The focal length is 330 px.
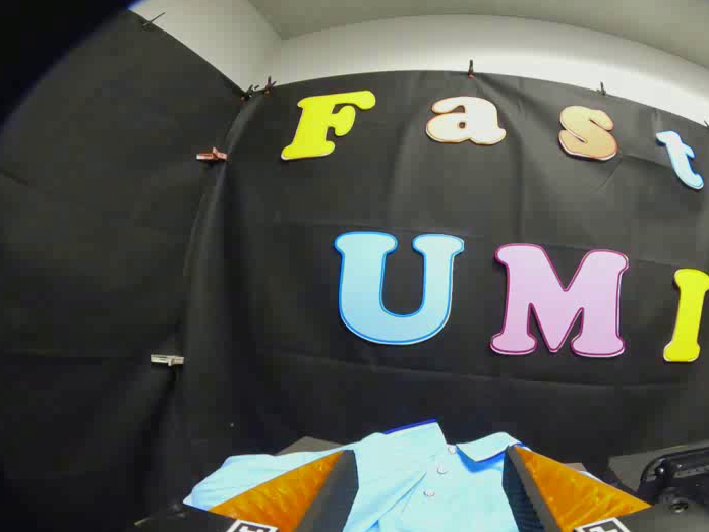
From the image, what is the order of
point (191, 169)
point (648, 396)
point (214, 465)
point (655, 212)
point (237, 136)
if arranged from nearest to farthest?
point (648, 396), point (655, 212), point (214, 465), point (191, 169), point (237, 136)

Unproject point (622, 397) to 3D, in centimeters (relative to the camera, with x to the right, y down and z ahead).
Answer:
(68.7, 38.0, 59.6)

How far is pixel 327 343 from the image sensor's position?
32.74 inches

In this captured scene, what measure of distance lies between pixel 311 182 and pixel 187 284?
0.490 m

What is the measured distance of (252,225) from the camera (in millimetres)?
954

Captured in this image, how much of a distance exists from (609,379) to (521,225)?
1.751 ft

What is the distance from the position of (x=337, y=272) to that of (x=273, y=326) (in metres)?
0.240

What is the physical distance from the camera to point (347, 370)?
2.648 ft

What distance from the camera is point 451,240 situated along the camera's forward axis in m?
0.823

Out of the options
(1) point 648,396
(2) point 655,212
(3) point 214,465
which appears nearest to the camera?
(1) point 648,396

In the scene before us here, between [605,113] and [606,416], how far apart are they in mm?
1125

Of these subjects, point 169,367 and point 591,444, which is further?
point 169,367

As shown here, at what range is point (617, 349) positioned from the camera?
63.2 cm

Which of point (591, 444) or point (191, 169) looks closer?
point (591, 444)

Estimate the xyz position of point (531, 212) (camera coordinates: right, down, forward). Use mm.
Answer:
(454, -179, 785)

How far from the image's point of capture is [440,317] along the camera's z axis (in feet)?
2.577

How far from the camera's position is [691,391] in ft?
1.689

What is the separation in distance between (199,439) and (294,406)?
349mm

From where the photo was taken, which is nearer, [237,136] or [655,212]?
[655,212]

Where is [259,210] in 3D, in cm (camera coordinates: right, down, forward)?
(-28.7, -19.5, 96.1)

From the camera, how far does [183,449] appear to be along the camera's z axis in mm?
752

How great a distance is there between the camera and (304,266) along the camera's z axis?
88.7 cm

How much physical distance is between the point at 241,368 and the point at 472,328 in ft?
2.124
